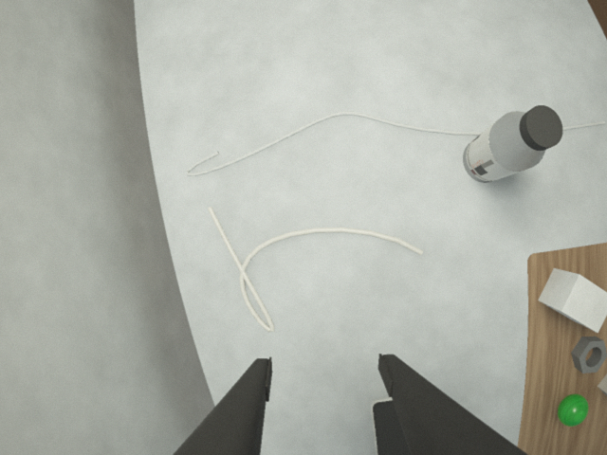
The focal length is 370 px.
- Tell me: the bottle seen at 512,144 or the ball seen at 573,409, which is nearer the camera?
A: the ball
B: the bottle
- B
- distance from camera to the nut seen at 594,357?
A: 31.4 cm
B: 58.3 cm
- A
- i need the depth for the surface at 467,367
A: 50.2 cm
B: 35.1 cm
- B
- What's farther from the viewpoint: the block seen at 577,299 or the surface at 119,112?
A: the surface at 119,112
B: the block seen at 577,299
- A
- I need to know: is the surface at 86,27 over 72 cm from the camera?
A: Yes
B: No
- B
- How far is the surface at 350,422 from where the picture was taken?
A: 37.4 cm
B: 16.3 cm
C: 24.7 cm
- A
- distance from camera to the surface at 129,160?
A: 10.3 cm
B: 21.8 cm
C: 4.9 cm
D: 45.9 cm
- D
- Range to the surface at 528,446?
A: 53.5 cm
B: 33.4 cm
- B
